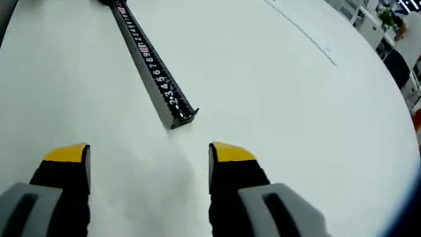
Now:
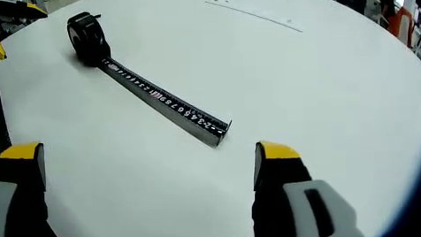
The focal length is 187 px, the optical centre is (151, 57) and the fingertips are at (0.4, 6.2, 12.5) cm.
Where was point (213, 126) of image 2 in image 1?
[178, 105]
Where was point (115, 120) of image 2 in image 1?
[93, 56]
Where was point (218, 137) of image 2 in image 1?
[175, 121]
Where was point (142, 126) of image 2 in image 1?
[115, 74]
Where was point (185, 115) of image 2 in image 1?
[156, 80]
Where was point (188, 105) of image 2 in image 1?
[167, 72]
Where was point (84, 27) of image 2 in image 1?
out of view
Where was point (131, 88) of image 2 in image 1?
[125, 34]
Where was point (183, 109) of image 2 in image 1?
[159, 73]
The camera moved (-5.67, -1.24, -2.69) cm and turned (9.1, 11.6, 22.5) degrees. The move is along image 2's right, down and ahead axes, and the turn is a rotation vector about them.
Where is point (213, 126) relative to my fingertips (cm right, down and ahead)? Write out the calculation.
Match in image 1: (178, 105)
Lens distortion: too large to triangulate
Depth ≈ 19.0 cm
Right of the camera ≈ 6.9 cm
Down from the camera ≈ 7.6 cm
Offset = (right, down, depth) − fingertips = (6.9, 7.6, 19.0) − (0.4, 6.2, 12.5) = (6.5, 1.4, 6.5) cm
If I closed now, would that point be between the fingertips? no
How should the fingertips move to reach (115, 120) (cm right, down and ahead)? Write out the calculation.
Match in image 1: (93, 56)
Lens distortion: small
With the camera's turn undone = (93, 56) rotated by (-9.1, -11.6, -22.5) degrees = (58, 119)
Disparity in x = 58 − 115 = -57 px
Pixels from centre = 58 − 151 = -93 px
Depth = (focal length × move right − pixels from centre × move ahead) / disparity = (187 × (-5.67) − (-93) × (-2.69)) / (-57) = (-1060.29 − 250.17) / (-57) = -1310.46 / (-57) = 23.0 cm
Right of the camera ≈ -4.6 cm
Down from the camera ≈ 8.2 cm
Offset = (right, down, depth) − fingertips = (-4.6, 8.2, 23.0) − (0.4, 6.2, 12.5) = (-5.0, 2.0, 10.5) cm
If I closed now, would that point be between the fingertips? no
